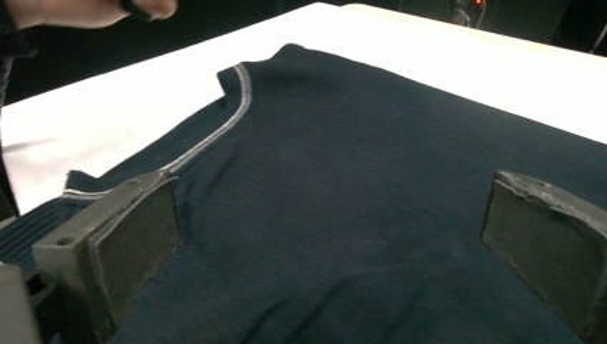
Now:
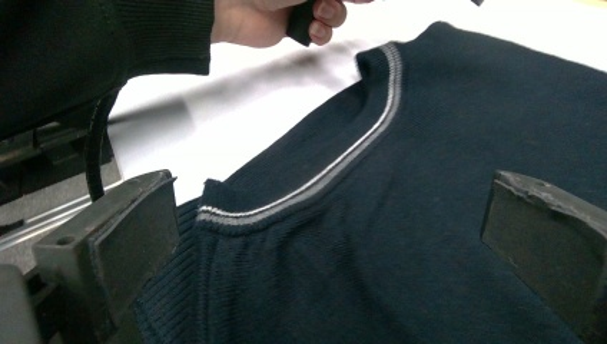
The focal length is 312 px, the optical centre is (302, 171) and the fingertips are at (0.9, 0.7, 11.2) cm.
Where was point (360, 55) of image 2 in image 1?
[219, 74]
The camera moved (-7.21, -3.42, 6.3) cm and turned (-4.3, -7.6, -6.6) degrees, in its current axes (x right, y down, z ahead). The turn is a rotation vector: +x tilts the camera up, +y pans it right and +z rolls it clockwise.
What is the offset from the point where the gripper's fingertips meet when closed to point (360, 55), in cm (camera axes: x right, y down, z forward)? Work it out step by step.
In image 1: (219, 74)
Lens distortion: small
Without the rotation = (219, 74) rotated by (4.3, 7.6, 6.6) degrees = (273, 44)
Parallax in x = 273 − 360 = -87 px
Pixels from centre = 273 − 302 = -29 px
Depth = (focal length × move right − pixels from centre × move ahead) / parallax = (312 × (-7.21) − (-29) × 6.3) / (-87) = (-2249.52 − (-182.7)) / (-87) = -2066.82 / (-87) = 23.8 cm
Right of the camera = (x − centre x) × depth / focal length = (360 − 302) × 23.8 / 312 = 4.4 cm
Down from the camera = (y − centre y) × depth / focal length = (55 − 171) × 23.8 / 312 = -8.8 cm
From the fingertips = (right, down, depth) − fingertips = (4.4, -8.8, 23.8) − (0.9, 0.7, 11.2) = (3.5, -9.5, 12.6) cm
If I closed now, would that point be between the fingertips? no
